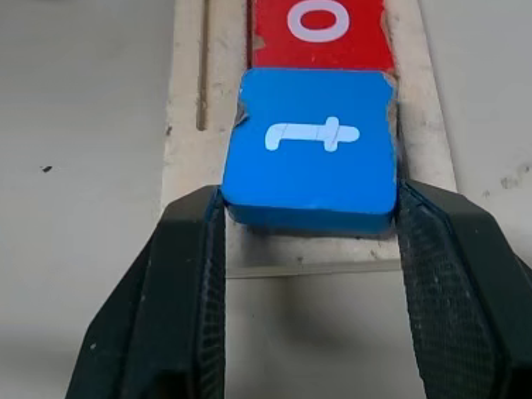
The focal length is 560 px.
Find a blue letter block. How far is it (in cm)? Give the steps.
Pixel: (312, 144)
Edge pixels: (229, 148), (394, 154)
Apparent span = √((394 − 229)² + (154 − 148)²) = 165 px
True span ≈ 2.8 cm
Depth = focal length × true span ÷ apparent span = 560 × 2.8 ÷ 165 = 9.5 cm
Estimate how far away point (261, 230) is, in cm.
10.8
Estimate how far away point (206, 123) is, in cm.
12.3
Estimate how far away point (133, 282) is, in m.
0.070
